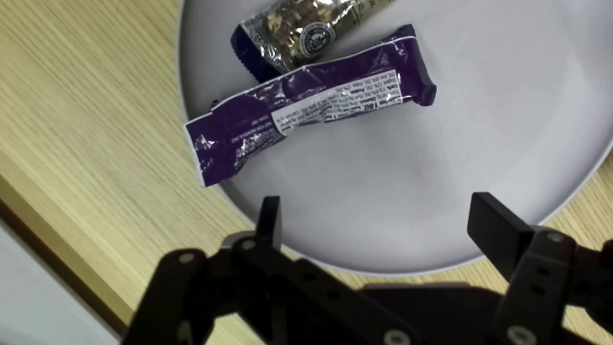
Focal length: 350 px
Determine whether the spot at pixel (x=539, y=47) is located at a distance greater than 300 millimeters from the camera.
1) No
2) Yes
1

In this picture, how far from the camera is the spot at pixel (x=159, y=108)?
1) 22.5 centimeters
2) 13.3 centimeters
1

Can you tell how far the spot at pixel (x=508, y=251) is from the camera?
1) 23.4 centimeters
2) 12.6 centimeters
2

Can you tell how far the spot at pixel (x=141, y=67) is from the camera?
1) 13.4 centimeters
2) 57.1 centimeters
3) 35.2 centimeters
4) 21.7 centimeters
4

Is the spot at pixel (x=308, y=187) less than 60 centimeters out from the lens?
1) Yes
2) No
1

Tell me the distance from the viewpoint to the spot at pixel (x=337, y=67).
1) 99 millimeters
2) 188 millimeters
2

